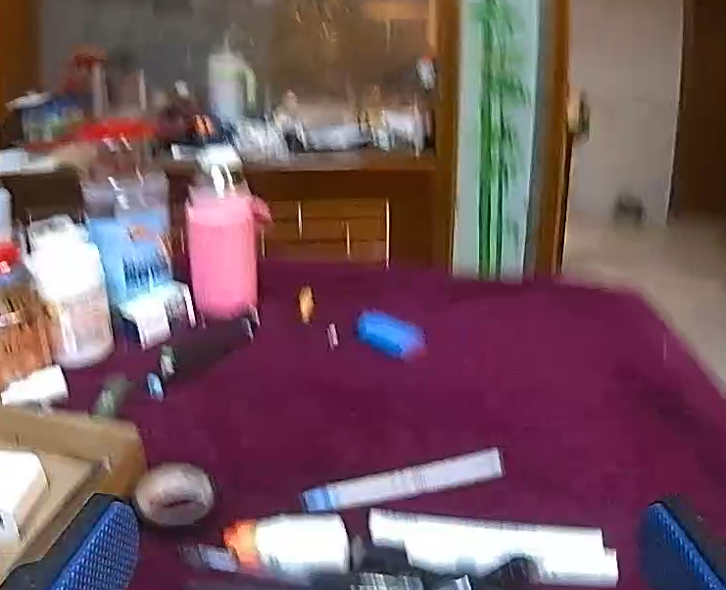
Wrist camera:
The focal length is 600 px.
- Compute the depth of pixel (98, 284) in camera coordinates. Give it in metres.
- I'd say 0.57 metres.
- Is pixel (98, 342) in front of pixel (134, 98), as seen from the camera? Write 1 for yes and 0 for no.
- 1
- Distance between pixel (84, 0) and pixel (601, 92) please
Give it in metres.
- approx 3.85 metres
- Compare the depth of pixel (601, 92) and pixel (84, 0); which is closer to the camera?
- That would be pixel (84, 0).
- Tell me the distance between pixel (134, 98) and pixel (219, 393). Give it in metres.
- It's about 1.31 metres.
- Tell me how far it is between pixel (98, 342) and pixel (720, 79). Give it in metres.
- The distance is about 5.03 metres.
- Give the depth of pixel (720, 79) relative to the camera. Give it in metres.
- Looks like 4.05 metres.
